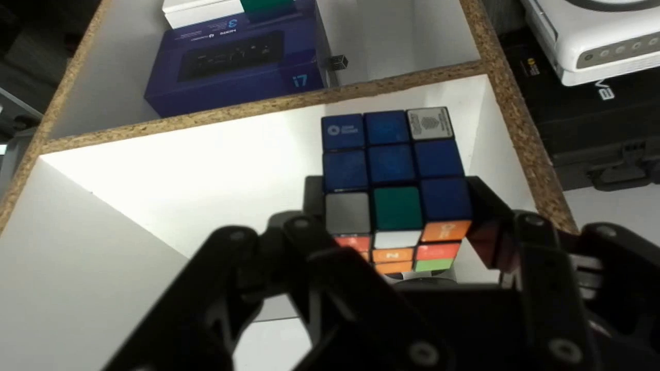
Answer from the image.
the cube at (394,162) camera depth (centimetres): 16.1
pixel (601,350) vs pixel (158,260) nearer camera: pixel (601,350)
camera range to pixel (299,312) (centimetres): 11.8
